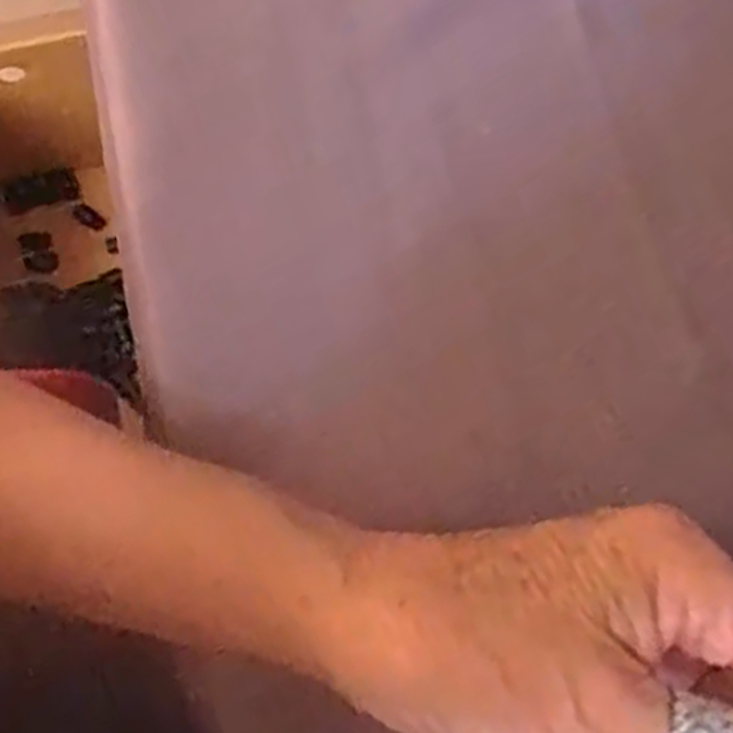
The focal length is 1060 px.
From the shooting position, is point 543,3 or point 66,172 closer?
point 543,3

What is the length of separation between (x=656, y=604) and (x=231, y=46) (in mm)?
242

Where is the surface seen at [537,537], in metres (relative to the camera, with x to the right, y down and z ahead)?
(0.039, 0.039, 0.253)

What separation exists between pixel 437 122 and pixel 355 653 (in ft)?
0.612

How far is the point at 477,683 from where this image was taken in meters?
0.237

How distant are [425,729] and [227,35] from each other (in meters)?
0.253

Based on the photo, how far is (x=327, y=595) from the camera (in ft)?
0.813

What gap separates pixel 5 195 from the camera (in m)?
0.872

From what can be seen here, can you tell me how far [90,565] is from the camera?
267 mm

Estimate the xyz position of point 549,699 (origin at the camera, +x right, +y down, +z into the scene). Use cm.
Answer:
(3.9, 7.1, 23.6)

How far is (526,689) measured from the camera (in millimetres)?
235

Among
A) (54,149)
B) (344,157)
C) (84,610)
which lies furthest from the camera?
(54,149)

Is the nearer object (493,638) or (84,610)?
(493,638)

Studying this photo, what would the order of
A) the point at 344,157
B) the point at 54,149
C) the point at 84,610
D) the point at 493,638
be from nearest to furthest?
the point at 493,638 → the point at 84,610 → the point at 344,157 → the point at 54,149

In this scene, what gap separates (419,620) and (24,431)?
11.3 centimetres

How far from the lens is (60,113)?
820 mm

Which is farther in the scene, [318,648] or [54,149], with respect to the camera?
[54,149]

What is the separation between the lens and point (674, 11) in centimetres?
37.7

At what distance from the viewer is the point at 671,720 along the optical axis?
0.240m

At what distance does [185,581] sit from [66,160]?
671 millimetres

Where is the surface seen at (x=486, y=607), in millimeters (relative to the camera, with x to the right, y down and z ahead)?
(26, 53, 241)

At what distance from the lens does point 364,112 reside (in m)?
0.353

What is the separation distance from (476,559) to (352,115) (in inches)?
6.61
